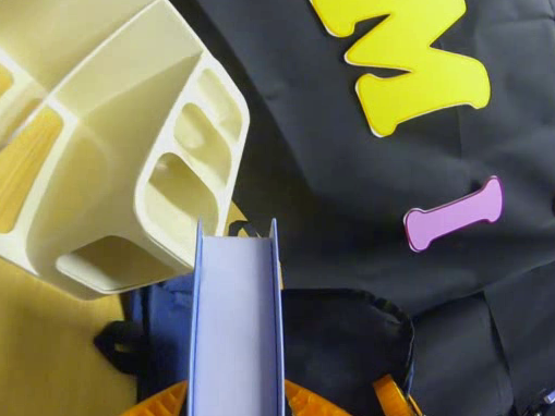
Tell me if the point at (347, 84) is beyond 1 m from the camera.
No.
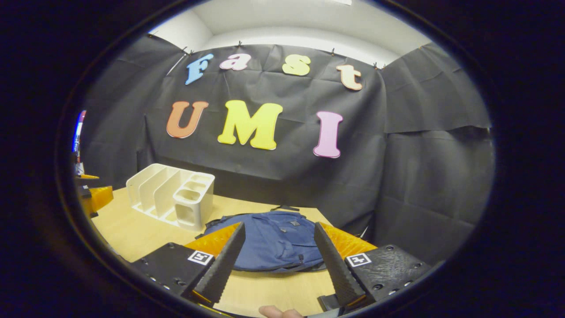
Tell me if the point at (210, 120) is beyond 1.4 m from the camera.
No.
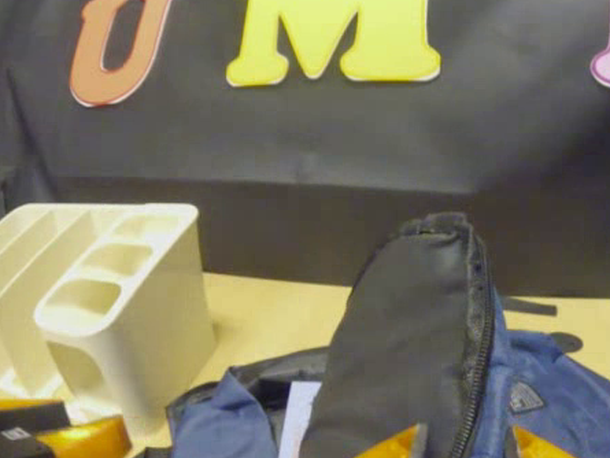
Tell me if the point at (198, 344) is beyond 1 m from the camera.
No.
